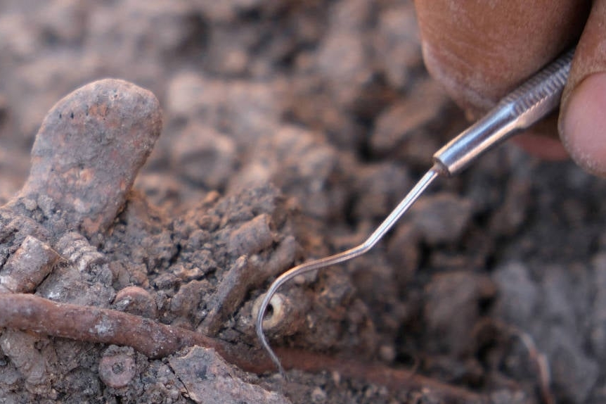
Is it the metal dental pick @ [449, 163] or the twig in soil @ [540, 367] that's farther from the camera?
the twig in soil
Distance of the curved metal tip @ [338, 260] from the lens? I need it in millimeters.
138 mm
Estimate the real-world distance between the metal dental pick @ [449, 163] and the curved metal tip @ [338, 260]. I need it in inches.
0.8 in
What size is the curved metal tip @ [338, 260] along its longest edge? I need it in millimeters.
33 mm
